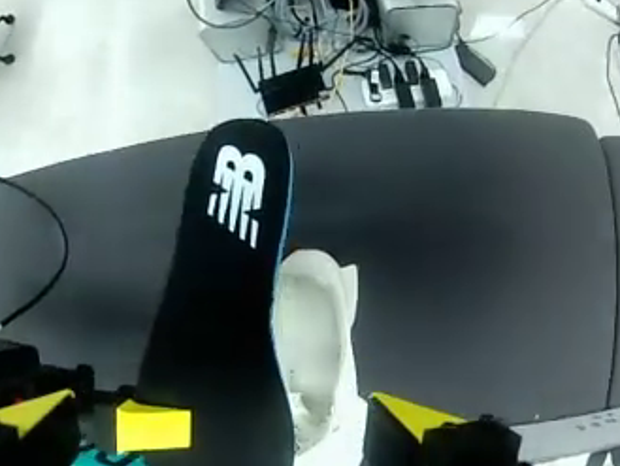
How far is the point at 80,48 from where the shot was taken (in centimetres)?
151.7

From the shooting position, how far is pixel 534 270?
43.4 cm

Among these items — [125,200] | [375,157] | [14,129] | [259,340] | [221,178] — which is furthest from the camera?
[14,129]

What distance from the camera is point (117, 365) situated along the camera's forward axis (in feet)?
1.632

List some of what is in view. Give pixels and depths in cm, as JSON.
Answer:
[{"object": "insole", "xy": [217, 329], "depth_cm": 19.6}]

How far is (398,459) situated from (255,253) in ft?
0.463

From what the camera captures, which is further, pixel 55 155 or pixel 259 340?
pixel 55 155

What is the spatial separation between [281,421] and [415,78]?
1.122 meters

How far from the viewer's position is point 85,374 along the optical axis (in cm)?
23.2

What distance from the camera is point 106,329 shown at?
0.507 meters

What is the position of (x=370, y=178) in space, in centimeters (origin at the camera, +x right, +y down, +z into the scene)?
(7.4, -6.6, 47.6)

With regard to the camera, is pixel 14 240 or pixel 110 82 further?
pixel 110 82

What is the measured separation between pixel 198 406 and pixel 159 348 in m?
0.038

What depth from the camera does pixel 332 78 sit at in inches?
45.98

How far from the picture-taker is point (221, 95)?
4.175 feet

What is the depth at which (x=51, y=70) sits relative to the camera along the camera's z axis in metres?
1.531

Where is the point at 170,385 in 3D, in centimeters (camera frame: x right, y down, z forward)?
(-7.1, 8.1, 18.9)

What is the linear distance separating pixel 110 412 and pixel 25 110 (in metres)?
2.008
